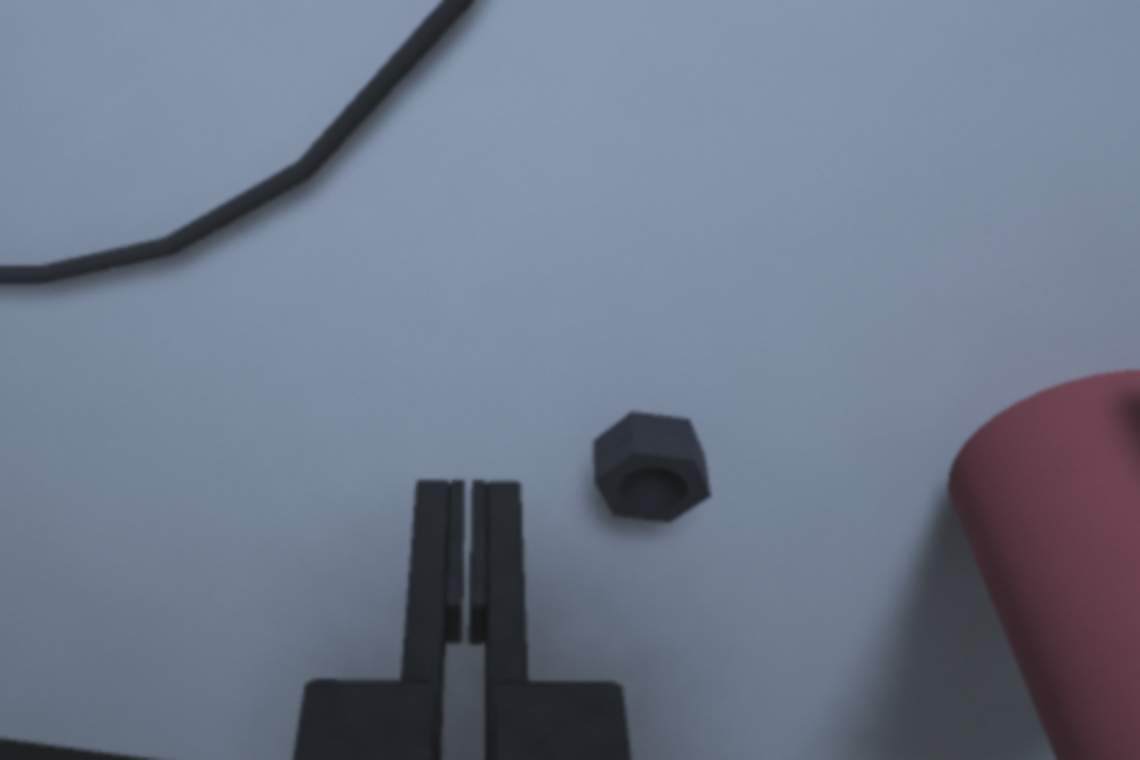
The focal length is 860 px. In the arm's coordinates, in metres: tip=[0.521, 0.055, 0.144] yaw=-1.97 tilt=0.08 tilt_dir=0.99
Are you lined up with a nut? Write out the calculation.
Nut: pixel (654, 485)
Spot straight below the gripper: (498, 233)
Offset right in the image ≈ 0.044 m
Offset up in the image ≈ -0.074 m
Image right, in the arm's axes = (cos(yaw), sin(yaw)) = (cos(-1.97), sin(-1.97)) = (-0.389, -0.921)
Image up, in the arm's axes = (-sin(yaw), cos(yaw)) = (0.921, -0.389)
Move = offset right · image right + offset up · image up = 0.044 · (-0.389, -0.921) + (-0.074) · (0.921, -0.389) = (-0.085, -0.012) m
New position = tip + move = (0.521, 0.055) + (-0.085, -0.012) = (0.436, 0.043) m
Length of the move = √((-0.085)² + (-0.012)²) = 0.086 m
Lined up (within 0.02 m)? 0.086 ≥ 0.02, so no
